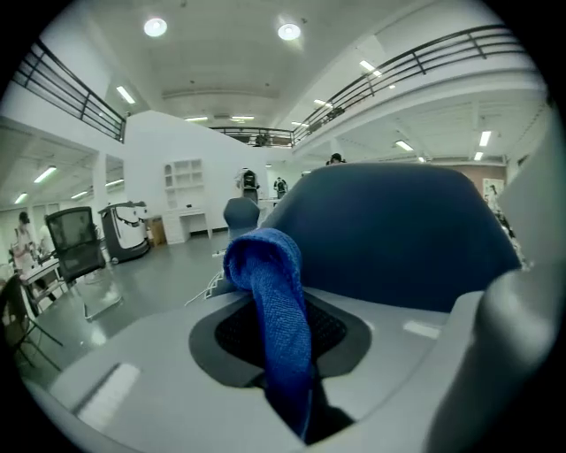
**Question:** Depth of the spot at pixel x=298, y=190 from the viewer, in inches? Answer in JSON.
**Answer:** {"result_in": 5.7}

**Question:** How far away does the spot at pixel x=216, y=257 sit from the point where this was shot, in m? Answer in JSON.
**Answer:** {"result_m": 1.741}

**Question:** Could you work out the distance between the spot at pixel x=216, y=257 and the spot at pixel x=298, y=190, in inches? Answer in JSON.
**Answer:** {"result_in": 75.1}

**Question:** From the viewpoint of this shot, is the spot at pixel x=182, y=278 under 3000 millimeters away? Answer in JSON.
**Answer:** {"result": true}

